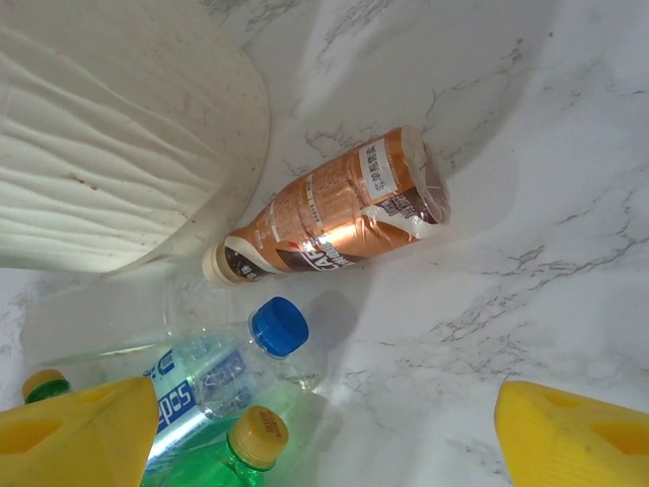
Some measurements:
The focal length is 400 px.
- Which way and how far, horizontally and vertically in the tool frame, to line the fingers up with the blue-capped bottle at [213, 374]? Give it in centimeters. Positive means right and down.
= -6.6, 9.1
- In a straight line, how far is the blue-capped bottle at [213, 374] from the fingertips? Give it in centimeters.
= 15.6
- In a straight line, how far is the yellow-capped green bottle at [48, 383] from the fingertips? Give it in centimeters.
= 33.4
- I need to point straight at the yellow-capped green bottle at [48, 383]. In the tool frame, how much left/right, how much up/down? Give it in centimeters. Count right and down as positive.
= -23.0, 16.6
